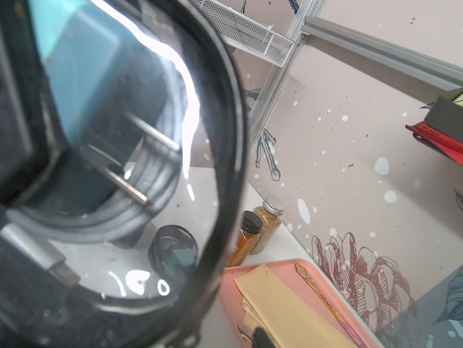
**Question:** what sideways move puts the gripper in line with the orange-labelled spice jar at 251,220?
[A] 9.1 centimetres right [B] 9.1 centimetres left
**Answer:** A

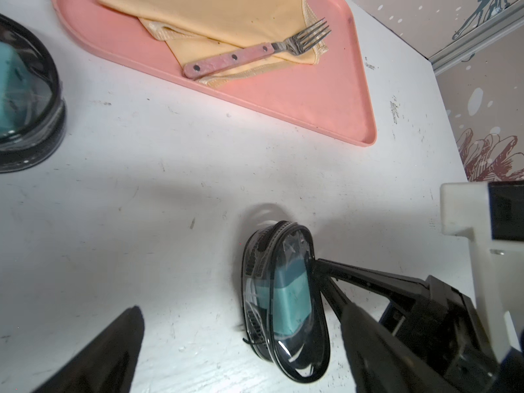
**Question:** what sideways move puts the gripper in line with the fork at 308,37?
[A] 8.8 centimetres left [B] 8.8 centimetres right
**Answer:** B

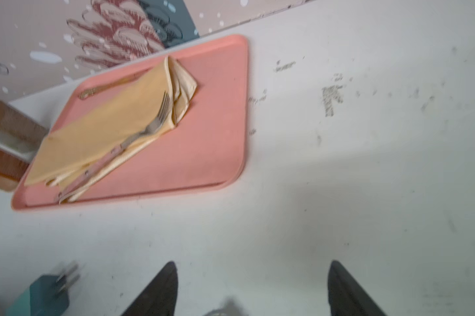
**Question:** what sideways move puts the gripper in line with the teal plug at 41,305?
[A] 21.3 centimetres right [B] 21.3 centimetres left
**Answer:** B

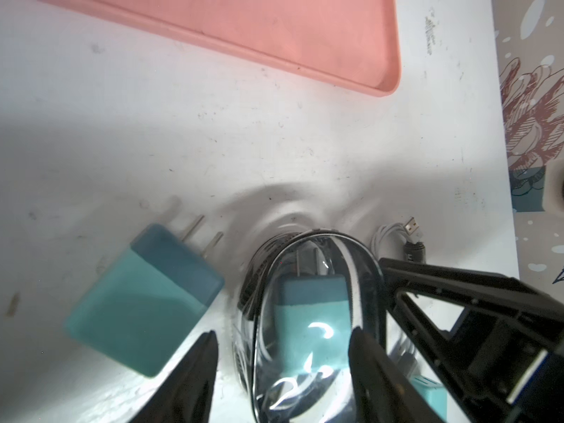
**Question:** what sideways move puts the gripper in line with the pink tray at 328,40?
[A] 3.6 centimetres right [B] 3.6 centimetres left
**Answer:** A

